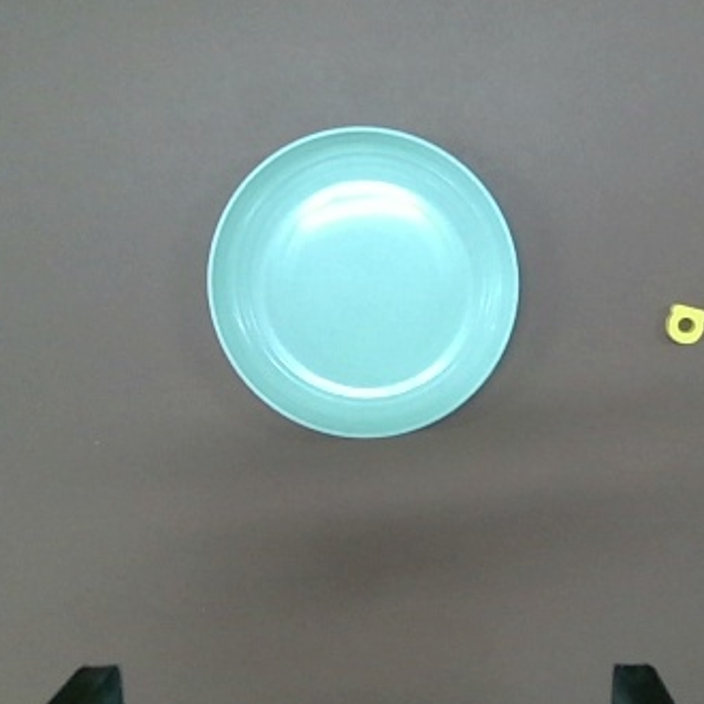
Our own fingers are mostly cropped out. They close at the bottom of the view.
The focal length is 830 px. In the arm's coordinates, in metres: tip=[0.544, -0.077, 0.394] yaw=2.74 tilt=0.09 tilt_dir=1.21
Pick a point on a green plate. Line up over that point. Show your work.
Green plate: at (361, 265)
Where the gripper would land: (405, 356)
Offset right in the picture ≈ -0.028 m
Offset up in the picture ≈ 0.061 m
Picture right, in the arm's axes = (cos(yaw), sin(yaw)) = (cos(2.74), sin(2.74)) = (-0.920, 0.391)
Picture up, in the arm's axes = (-sin(yaw), cos(yaw)) = (-0.391, -0.920)
Move = offset right × picture right + offset up × picture up = -0.028 × (-0.920, 0.391) + 0.061 × (-0.391, -0.920) = (0.002, -0.067) m
Goal = tip + move = (0.544, -0.077) + (0.002, -0.067) = (0.546, -0.144) m
Distance to move = √(0.002² + (-0.067)²) = 0.067 m
Already lined up (within 0.02 m)? 0.067 ≥ 0.02, so no
